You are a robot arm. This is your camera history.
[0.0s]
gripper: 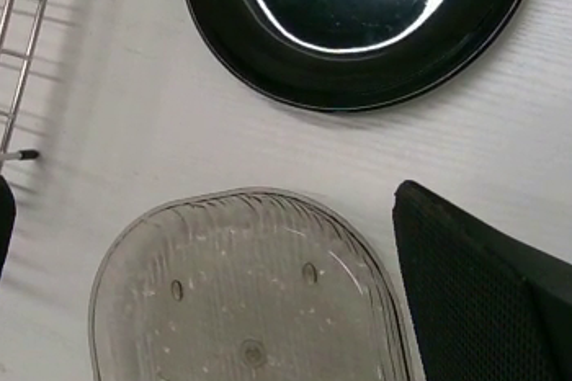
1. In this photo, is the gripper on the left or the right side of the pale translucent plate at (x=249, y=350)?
Left.
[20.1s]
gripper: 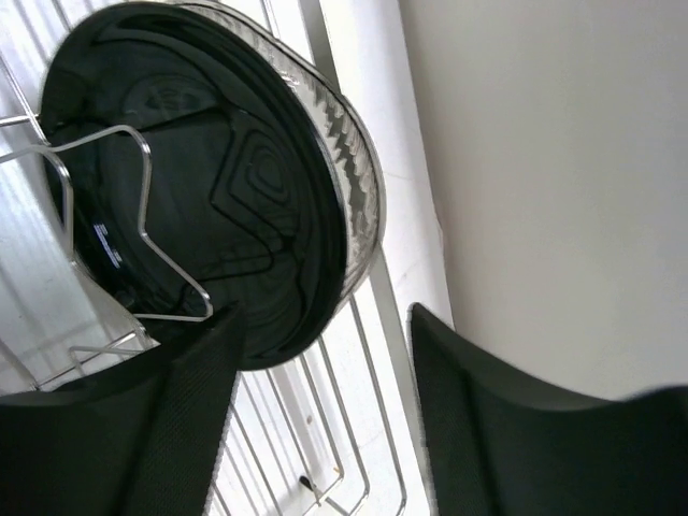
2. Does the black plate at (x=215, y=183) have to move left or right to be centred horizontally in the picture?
Right.
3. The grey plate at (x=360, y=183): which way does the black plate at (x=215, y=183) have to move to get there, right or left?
Right.
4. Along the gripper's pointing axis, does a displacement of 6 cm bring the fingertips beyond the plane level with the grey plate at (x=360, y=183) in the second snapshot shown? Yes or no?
Yes.
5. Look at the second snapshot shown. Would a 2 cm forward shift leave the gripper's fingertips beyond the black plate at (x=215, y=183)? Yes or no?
No.
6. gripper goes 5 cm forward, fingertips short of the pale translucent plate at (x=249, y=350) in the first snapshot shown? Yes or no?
No.
